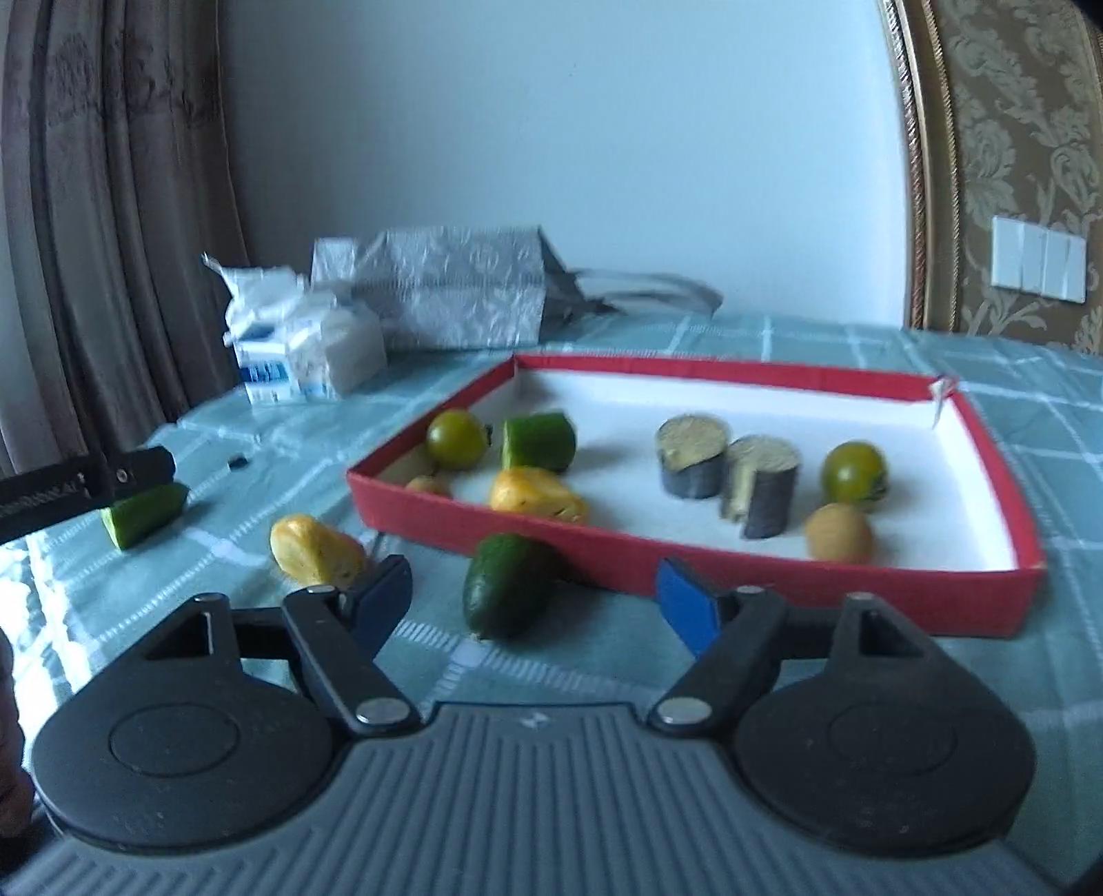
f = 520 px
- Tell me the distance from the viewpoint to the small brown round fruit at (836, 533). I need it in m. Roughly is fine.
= 0.17
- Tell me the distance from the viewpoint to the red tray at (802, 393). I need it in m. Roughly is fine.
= 0.30
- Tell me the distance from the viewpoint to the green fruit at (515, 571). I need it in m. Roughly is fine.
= 0.18
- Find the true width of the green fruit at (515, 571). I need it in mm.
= 33
